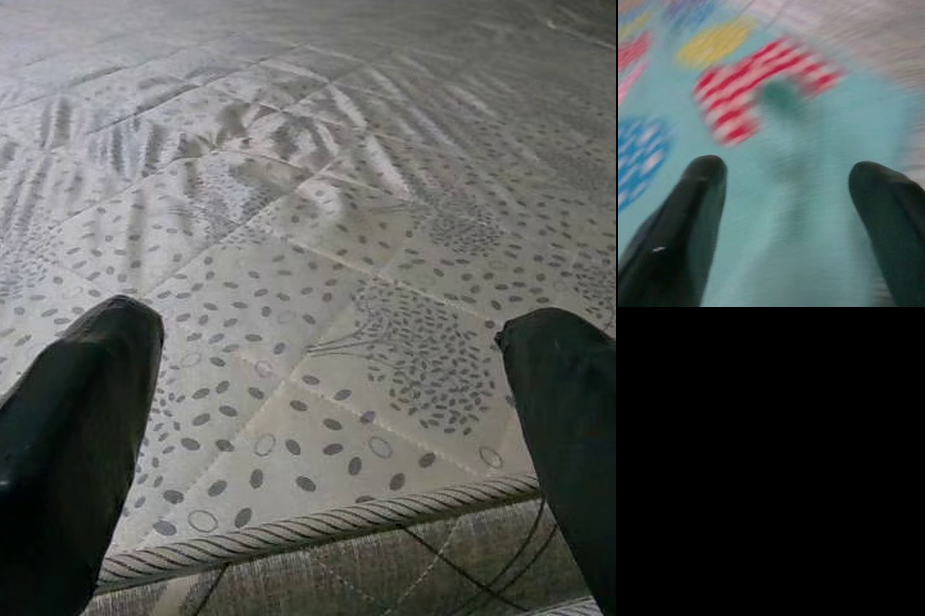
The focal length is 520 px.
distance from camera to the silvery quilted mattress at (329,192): 39.7 cm
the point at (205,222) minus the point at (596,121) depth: -21.2 cm
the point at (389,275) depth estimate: 32.8 cm
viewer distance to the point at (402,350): 27.9 cm
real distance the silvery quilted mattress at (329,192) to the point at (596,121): 35.9 cm
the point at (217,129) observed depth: 46.7 cm
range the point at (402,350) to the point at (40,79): 49.2 cm
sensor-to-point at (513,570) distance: 22.8 cm
